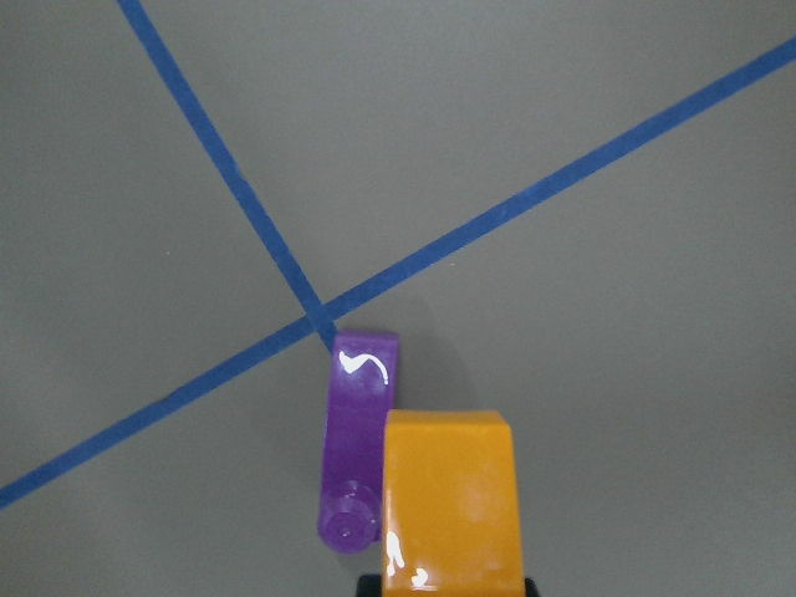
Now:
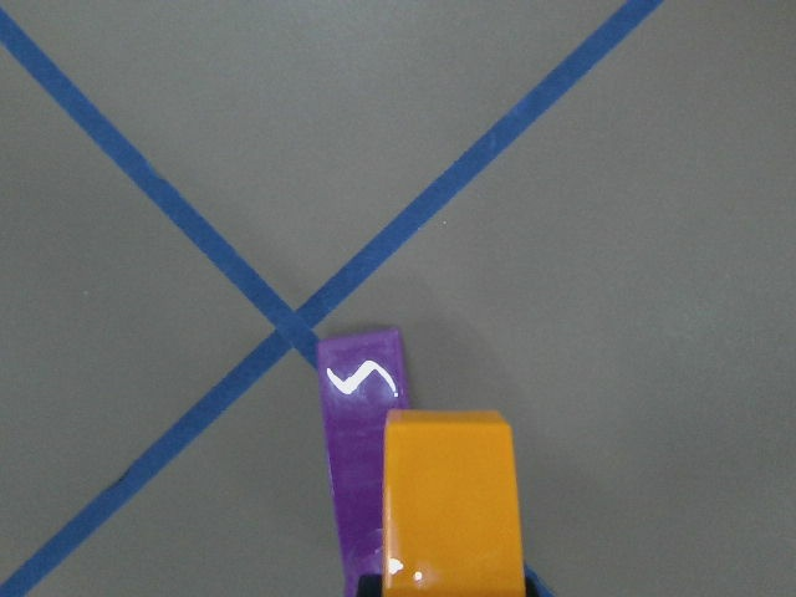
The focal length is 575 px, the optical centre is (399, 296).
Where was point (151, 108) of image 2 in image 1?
[247, 123]
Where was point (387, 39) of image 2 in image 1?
[442, 112]
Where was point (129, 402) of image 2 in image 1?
[184, 343]
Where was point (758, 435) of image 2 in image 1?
[648, 478]
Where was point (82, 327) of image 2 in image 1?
[160, 279]
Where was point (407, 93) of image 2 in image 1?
[447, 158]
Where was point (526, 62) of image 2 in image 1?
[545, 156]
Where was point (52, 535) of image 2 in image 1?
[105, 427]
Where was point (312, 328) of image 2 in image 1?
[333, 320]
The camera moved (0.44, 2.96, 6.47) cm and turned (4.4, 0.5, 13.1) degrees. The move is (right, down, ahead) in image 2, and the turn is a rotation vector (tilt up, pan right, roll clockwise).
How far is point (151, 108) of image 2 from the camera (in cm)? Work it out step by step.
Match in image 1: (247, 123)
Lens distortion: small
Corrected for the turn = (247, 123) rotated by (-4.4, -0.5, -13.1) degrees = (215, 208)
Disparity in y = 208 - 108 = 100 px
Pixels from centre = 208 - 296 = -88 px
Depth = (focal length · move down - pixels from centre · move ahead) / disparity = (575 · 2.96 - (-88) · 6.47) / 100 = (1702 - (-569.36)) / 100 = 2271.36 / 100 = 22.7 cm
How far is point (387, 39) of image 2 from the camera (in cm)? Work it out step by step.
Match in image 1: (442, 112)
Lens distortion: small
Corrected for the turn = (442, 112) rotated by (-4.4, -0.5, -13.1) degrees = (399, 155)
Disparity in y = 155 - 39 = 116 px
Pixels from centre = 155 - 296 = -141 px
Depth = (focal length · move down - pixels from centre · move ahead) / disparity = (575 · 2.96 - (-141) · 6.47) / 116 = (1702 - (-912.27)) / 116 = 2614.27 / 116 = 22.5 cm
